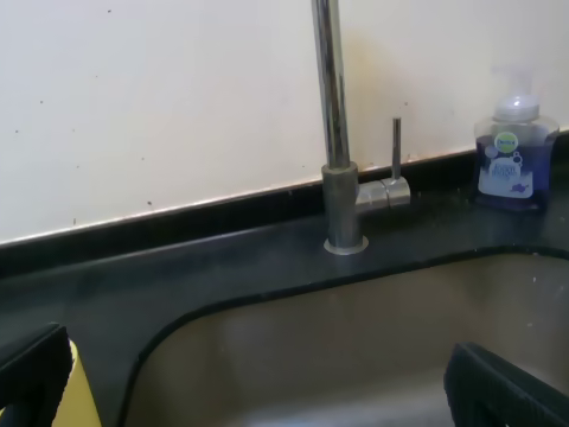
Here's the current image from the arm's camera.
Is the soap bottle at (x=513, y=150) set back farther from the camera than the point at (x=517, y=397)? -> yep
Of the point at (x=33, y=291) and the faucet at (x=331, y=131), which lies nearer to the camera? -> the faucet at (x=331, y=131)
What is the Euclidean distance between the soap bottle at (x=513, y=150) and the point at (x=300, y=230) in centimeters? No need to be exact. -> 25 centimeters
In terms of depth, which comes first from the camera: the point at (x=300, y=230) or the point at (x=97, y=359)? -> the point at (x=97, y=359)
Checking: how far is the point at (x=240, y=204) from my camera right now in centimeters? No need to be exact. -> 49 centimeters
